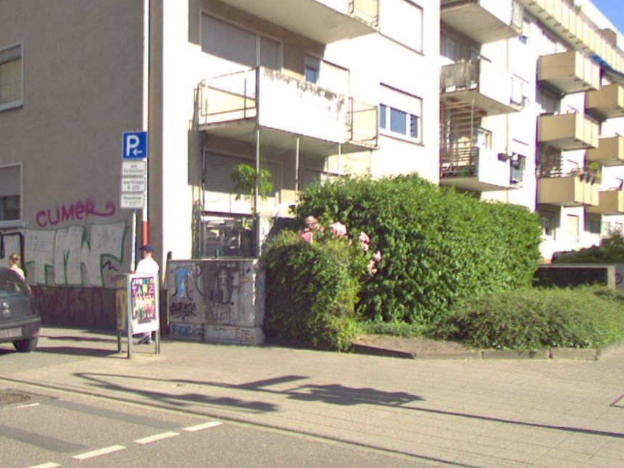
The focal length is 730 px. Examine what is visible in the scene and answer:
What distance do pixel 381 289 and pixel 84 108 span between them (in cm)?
713

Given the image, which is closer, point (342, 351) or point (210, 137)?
point (342, 351)

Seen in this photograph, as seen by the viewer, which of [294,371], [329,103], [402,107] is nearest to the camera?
[294,371]

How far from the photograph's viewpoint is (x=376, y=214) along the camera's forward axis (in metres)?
12.8

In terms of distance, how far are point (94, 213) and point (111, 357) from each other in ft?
14.7

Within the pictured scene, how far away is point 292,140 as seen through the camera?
1584 cm

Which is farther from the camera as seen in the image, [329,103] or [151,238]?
[329,103]

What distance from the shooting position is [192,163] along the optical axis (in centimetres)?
1438

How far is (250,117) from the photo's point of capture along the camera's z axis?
1373 centimetres

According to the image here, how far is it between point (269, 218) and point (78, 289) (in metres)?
4.62

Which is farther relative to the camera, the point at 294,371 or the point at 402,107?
the point at 402,107

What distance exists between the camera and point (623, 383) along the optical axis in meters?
9.83

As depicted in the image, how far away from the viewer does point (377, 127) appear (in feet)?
58.5

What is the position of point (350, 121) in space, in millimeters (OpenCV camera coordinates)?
(784, -2409, 16688)

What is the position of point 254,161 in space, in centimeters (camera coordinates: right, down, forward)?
(-131, -157, 1635)

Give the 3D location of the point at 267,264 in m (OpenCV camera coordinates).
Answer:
(-0.76, 0.51, 12.22)

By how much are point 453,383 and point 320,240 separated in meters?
3.59

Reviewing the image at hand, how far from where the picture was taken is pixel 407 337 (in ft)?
39.8

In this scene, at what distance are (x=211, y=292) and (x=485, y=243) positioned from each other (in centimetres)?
520

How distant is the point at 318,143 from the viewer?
1662 cm

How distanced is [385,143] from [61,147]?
9.82 metres

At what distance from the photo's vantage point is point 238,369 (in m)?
10.00

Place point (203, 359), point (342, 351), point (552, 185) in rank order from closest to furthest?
point (203, 359)
point (342, 351)
point (552, 185)
